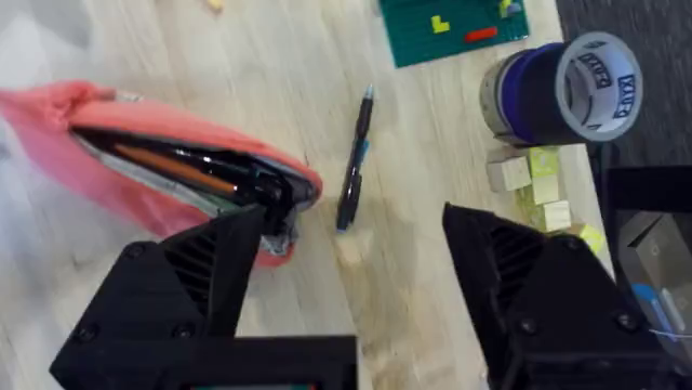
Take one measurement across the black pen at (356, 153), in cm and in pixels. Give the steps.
Real size ≈ 14.2 cm
Opposite edges: (343, 230), (369, 85)
Size in pixels = √((369 − 343)² + (230 − 85)²) = 147 px
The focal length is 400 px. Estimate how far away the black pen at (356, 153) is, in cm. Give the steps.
Distance = focal length × real size / size in pixels = 400 × 14.2 / 147 = 38.6 cm
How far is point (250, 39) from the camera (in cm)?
36.0
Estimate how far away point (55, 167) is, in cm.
28.5
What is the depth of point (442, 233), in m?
0.412
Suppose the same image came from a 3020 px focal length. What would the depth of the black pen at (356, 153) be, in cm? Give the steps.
Distance = focal length × real size / size in pixels = 3020 × 14.2 / 147 = 291.7 cm
